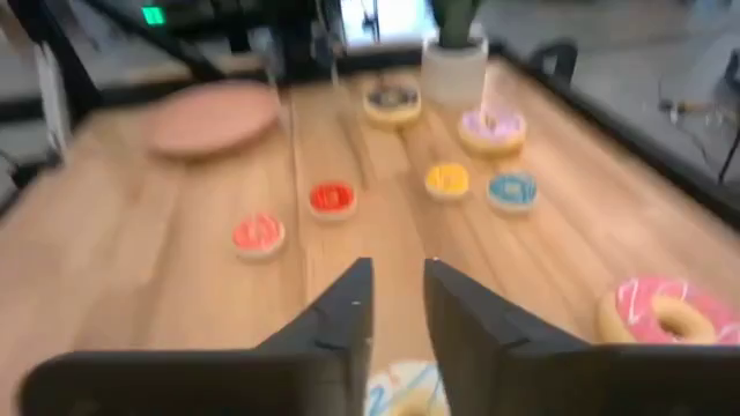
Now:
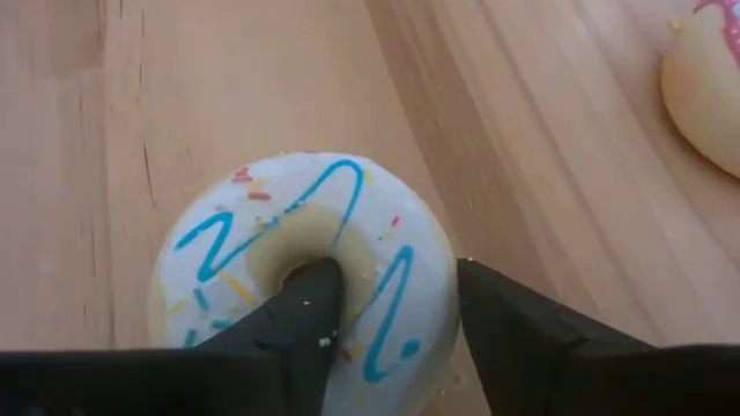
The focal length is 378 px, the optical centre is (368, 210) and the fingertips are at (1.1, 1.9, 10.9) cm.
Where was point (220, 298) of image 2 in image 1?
out of view
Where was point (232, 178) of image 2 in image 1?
[385, 372]
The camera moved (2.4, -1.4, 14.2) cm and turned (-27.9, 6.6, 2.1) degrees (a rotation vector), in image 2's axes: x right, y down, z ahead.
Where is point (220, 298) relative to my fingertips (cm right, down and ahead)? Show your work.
In image 1: out of view, so can't triangulate
Depth ≈ 9.5 cm
Right of the camera = (x − centre x) × depth ÷ focal length = (220 − 368) × 9.5 ÷ 378 = -3.7 cm
Down from the camera = (y − centre y) × depth ÷ focal length = (298 − 210) × 9.5 ÷ 378 = 2.2 cm
From the fingertips = (right, down, depth) − fingertips = (-3.7, 2.2, 9.5) − (1.1, 1.9, 10.9) = (-4.8, 0.3, -1.4) cm
Between the fingers? maybe
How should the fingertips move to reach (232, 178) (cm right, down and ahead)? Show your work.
In image 1: (385, 372)
Lens distortion: small
With the camera's turn undone = (385, 372) rotated by (27.9, -6.6, -2.1) degrees = (343, 179)
Parallax in x = 343 − 232 = 111 px
Pixels from centre = 343 − 368 = -25 px
Depth = (focal length × move right − pixels from centre × move ahead) ÷ parallax = (378 × 2.4 − (-25) × 14.2) ÷ 111 = (907.2 − (-355)) ÷ 111 = 1262.2 ÷ 111 = 11.4 cm
Right of the camera = (x − centre x) × depth ÷ focal length = (232 − 368) × 11.4 ÷ 378 = -4.1 cm
Down from the camera = (y − centre y) × depth ÷ focal length = (178 − 210) × 11.4 ÷ 378 = -1.0 cm
From the fingertips = (right, down, depth) − fingertips = (-4.1, -1.0, 11.4) − (1.1, 1.9, 10.9) = (-5.2, -2.9, 0.5) cm
Between the fingers? no
